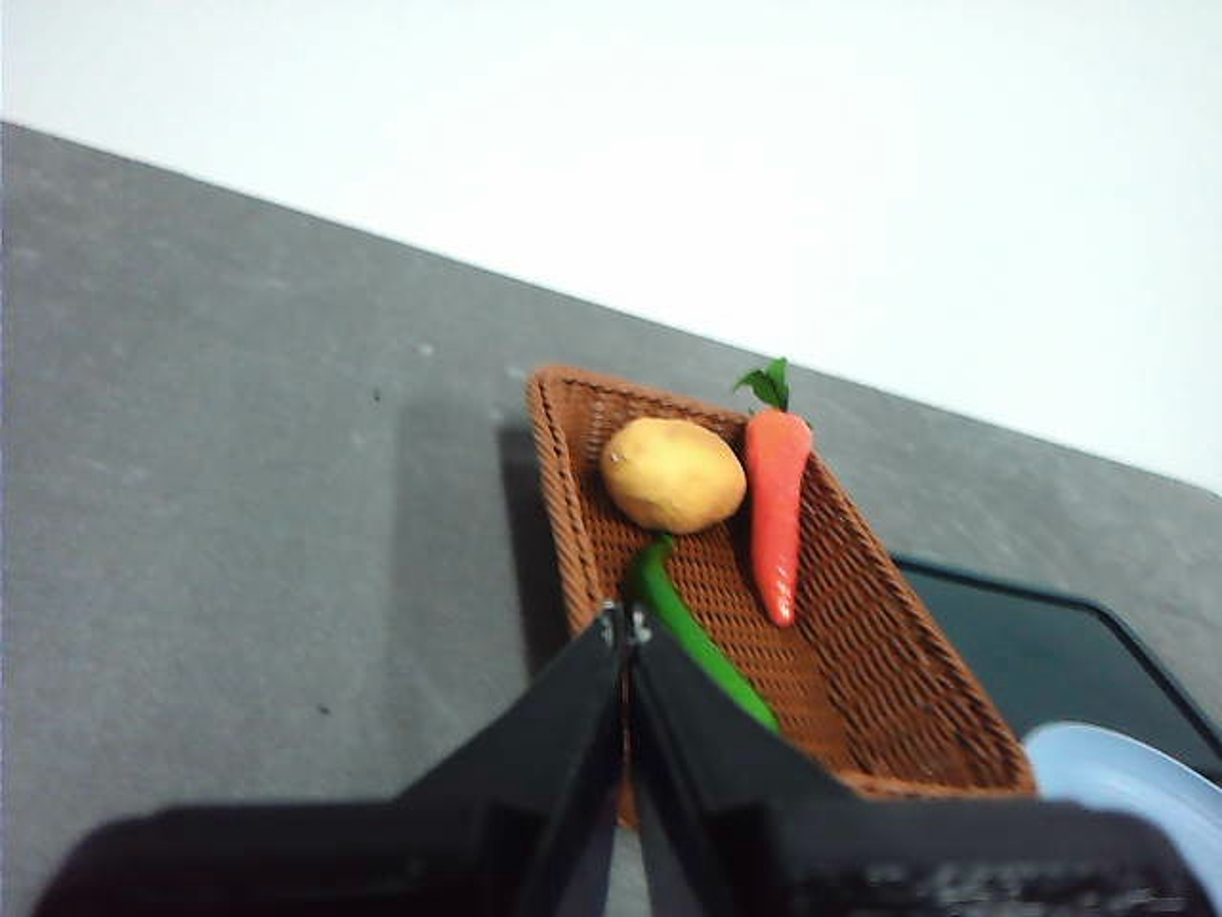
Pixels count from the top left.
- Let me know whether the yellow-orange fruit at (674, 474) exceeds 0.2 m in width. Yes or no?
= No.
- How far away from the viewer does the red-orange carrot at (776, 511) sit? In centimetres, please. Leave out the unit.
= 48.0
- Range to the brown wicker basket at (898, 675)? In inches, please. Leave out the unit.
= 16.1
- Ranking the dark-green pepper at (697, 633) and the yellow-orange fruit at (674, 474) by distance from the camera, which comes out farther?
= yellow-orange fruit
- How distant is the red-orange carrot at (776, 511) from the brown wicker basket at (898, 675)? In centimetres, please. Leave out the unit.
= 11.1
